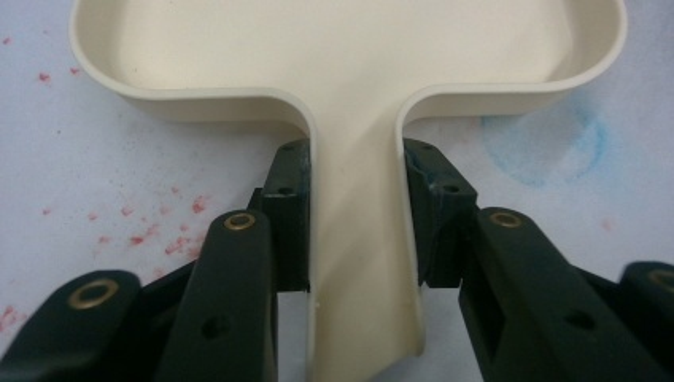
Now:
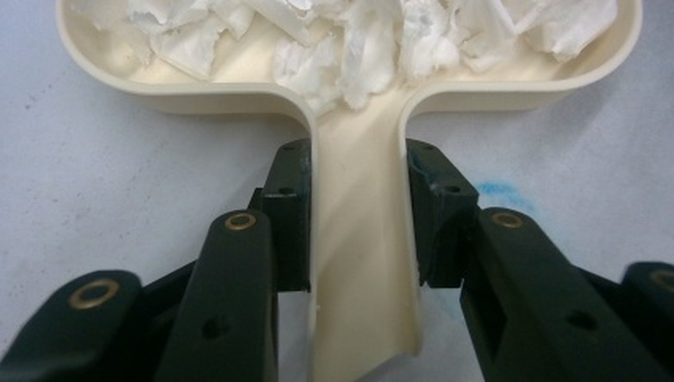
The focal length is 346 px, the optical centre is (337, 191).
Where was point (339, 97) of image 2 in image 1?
moved
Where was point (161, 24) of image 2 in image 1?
out of view
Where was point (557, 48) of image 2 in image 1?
moved
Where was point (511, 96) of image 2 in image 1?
moved
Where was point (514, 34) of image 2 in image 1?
out of view
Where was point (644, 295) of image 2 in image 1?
on the gripper
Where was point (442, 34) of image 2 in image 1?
out of view
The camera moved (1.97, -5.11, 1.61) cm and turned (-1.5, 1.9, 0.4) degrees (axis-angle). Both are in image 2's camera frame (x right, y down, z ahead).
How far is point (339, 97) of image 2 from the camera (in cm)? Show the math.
In image 1: it moved, so can't triangulate
Estimated depth ~ 10.1 cm
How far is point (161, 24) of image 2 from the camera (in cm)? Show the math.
In image 1: out of view, so can't triangulate
Estimated depth ~ 10.1 cm
